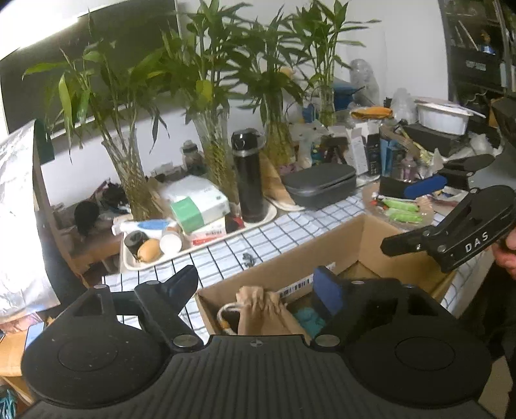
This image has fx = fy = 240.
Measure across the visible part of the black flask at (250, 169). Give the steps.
Actual span ≈ 24.7 cm
Opposite edges: (246, 128), (256, 222)
Apparent span = √((256 - 246)² + (222 - 128)²) = 95 px
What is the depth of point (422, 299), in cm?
7.6
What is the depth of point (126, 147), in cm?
55.7
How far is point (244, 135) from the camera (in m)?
0.54
